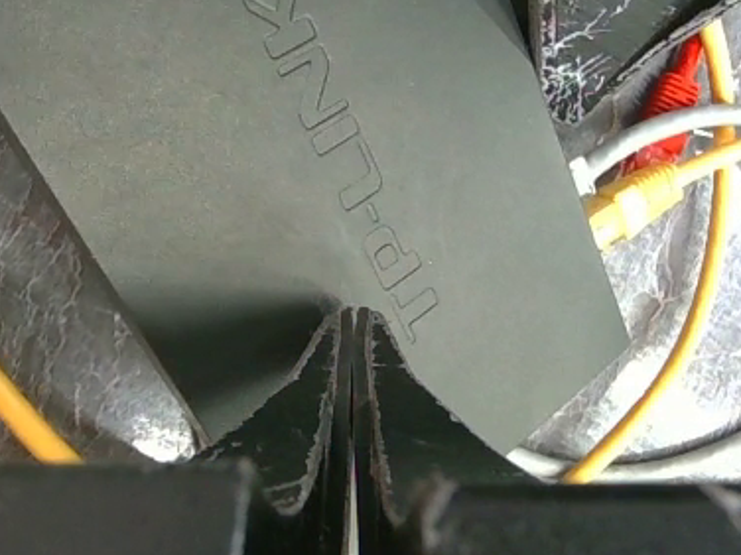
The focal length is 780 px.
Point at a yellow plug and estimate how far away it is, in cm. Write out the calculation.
Pixel: (623, 207)
Endpoints: (622, 177), (646, 225)
Span in pixels = √((646 − 622)² + (225 − 177)²) = 54 px
Actual span ≈ 1.4 cm
Distance = focal length × actual span ÷ span in pixels = 780 × 1.4 ÷ 54 = 20.2 cm
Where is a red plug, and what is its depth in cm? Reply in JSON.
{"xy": [676, 93], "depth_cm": 22.3}
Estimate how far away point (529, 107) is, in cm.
16.6
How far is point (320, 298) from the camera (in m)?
0.151
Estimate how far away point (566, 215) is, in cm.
17.4
